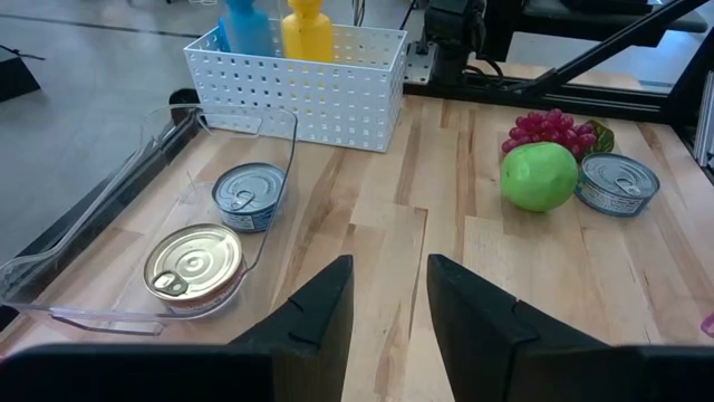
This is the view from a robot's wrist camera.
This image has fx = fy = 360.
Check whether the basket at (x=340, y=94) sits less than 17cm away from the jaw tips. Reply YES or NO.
NO
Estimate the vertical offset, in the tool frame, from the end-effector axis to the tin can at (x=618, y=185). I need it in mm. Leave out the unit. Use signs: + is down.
69
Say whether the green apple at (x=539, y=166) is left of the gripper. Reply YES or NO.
NO
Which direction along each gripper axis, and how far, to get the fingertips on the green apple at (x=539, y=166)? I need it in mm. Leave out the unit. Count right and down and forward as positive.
(184, 40, 286)
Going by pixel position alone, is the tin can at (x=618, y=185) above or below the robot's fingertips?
above
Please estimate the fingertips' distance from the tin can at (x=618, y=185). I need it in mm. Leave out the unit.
434
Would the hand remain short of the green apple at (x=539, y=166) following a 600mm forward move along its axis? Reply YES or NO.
NO
